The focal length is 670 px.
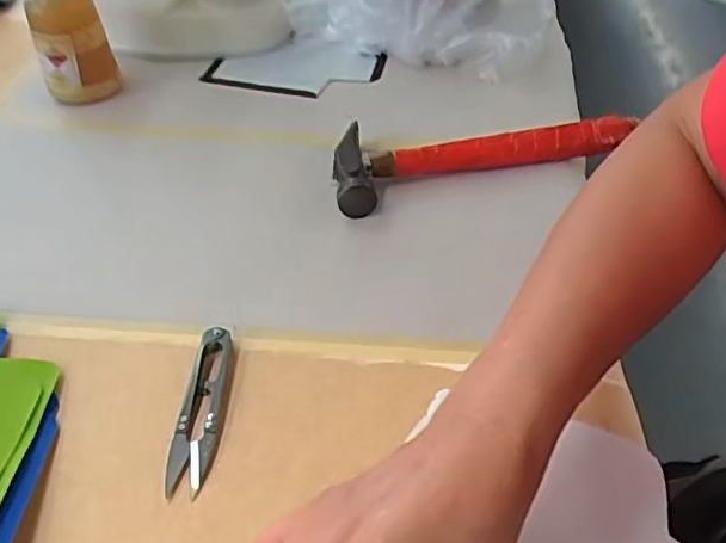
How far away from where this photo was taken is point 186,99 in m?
0.663

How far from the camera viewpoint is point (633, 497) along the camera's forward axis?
1.062 ft

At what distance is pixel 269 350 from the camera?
0.401m

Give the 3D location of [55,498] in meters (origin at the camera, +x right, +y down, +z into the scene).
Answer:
(-0.153, 0.113, 0.335)

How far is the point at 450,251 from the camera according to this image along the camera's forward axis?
463 millimetres

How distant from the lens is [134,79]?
26.39 inches

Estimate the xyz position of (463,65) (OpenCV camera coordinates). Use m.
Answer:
(0.094, -0.192, 0.626)

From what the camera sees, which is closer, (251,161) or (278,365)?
(278,365)

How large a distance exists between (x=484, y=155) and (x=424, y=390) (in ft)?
0.718

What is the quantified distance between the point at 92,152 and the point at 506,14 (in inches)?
15.01

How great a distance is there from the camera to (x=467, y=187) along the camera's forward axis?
19.95 inches

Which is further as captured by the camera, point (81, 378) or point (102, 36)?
point (102, 36)

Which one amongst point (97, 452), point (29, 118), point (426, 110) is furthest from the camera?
point (426, 110)

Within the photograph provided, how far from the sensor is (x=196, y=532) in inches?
12.73

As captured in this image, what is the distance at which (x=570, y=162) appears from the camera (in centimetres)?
52.7

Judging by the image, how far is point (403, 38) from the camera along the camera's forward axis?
0.628 metres

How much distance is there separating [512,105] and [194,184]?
0.320 m

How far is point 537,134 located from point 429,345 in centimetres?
21.9

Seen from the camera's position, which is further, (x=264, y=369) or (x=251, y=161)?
(x=251, y=161)

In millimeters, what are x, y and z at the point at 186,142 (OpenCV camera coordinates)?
(-150, -110, 576)

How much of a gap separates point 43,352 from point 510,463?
0.980 feet

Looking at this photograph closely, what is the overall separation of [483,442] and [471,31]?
1.482 ft

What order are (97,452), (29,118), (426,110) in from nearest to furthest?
1. (97,452)
2. (29,118)
3. (426,110)
